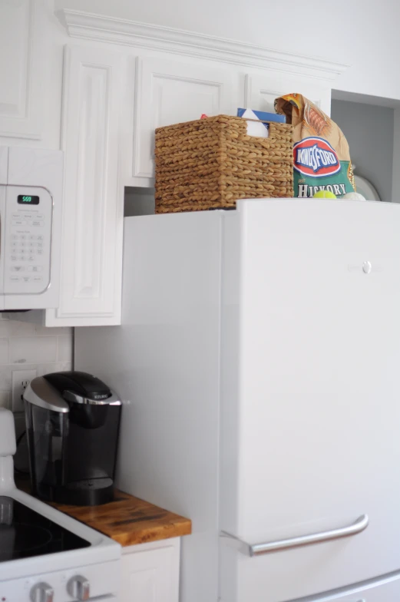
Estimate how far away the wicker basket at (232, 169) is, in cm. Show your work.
Edge pixels: (154, 167), (293, 157)
Actual span ≈ 36.1 cm
Span in pixels = √((293 − 154)² + (167 − 157)²) = 139 px
Focal length ≈ 690 px
Distance from the camera = focal length × actual span / span in pixels = 690 × 36.1 / 139 = 179.2 cm
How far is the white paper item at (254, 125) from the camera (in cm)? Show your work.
Edge pixels: (249, 108), (258, 137)
Actual span ≈ 7.9 cm
Span in pixels = √((258 − 249)² + (137 − 108)²) = 30 px
Distance from the camera = focal length × actual span / span in pixels = 690 × 7.9 / 30 = 181.7 cm
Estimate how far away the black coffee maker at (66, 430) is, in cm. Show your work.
Edge pixels: (72, 371), (72, 505)
Actual span ≈ 35.5 cm
Span in pixels = 505 − 371 = 134 px
Distance from the camera = focal length × actual span / span in pixels = 690 × 35.5 / 134 = 182.8 cm
